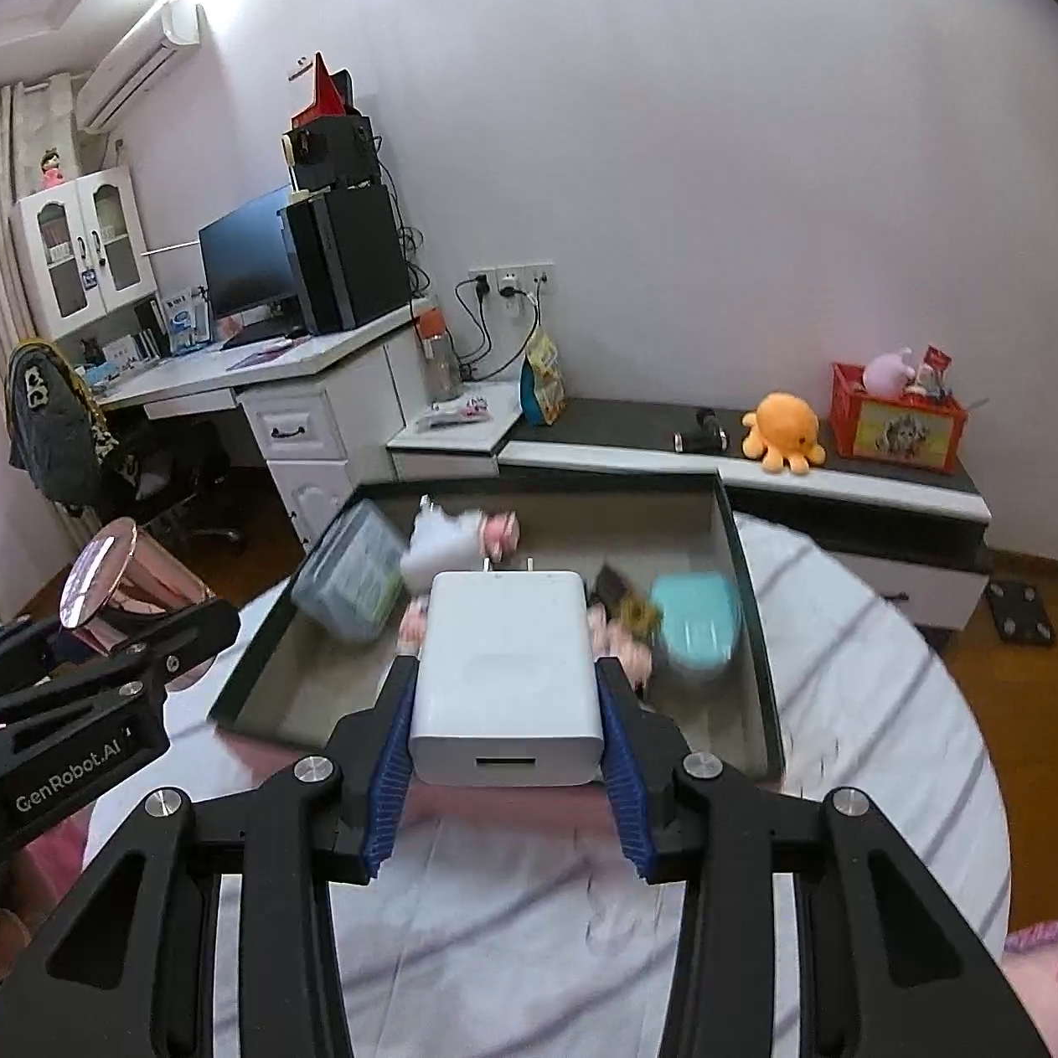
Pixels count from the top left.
In a top-bottom mirrored copy of this photo, which side shows the container at 120,585, left or right?
left

With fake shallow focus locked on the nearest part of the scene, which of the white charger block at 509,673 or the white toy would look crisper?
the white charger block

With only the camera's flash lighting them and equally reflective surfaces, which should I tell someone will look dimmer, the white toy or the white charger block at 509,673?
the white toy

If the camera turned toward the striped cloth at 890,724 and badly overshot, from which edge of the view would the striped cloth at 890,724 leave, right or left?
left

